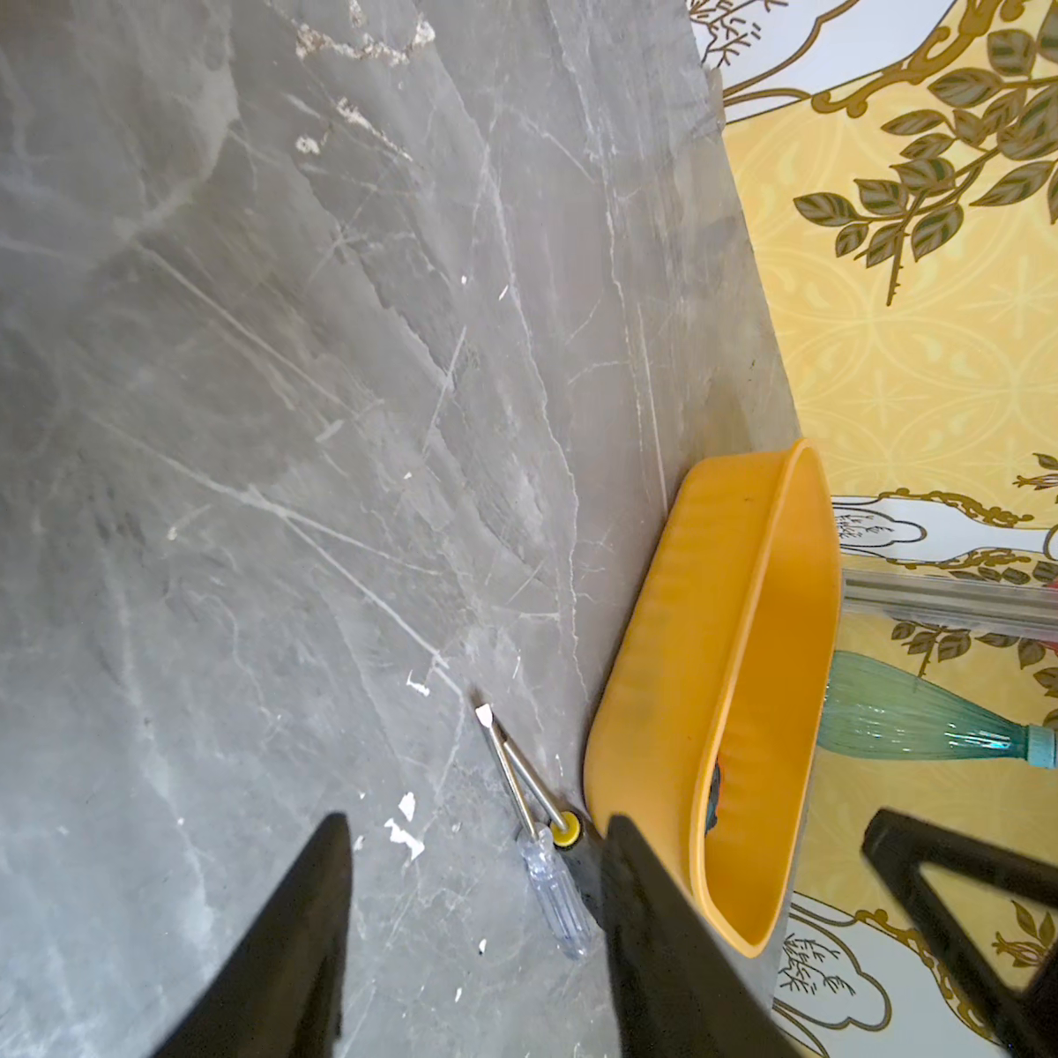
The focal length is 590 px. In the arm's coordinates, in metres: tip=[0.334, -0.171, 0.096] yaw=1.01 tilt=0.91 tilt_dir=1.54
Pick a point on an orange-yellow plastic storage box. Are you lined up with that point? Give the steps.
Orange-yellow plastic storage box: pixel (719, 677)
Where the gripper would land, going straight down: (210, 703)
Offset right in the picture ≈ 0.198 m
Offset up in the picture ≈ -0.028 m (measured parallel to the ground, though from here the point appears above the landing spot)
Picture right, in the arm's axes = (cos(yaw), sin(yaw)) = (cos(1.01), sin(1.01)) = (0.532, 0.847)
Picture up, in the arm's axes = (-sin(yaw), cos(yaw)) = (-0.847, 0.532)
Move = offset right * picture right + offset up * picture up = 0.198 * (0.532, 0.847) + (-0.028) * (-0.847, 0.532) = (0.129, 0.153) m
Goal = tip + move = (0.334, -0.171) + (0.129, 0.153) = (0.463, -0.018) m
Length of the move = sqrt(0.129^2 + 0.153^2) = 0.200 m
Lined up (within 0.02 m)? 0.200 >= 0.02, so no
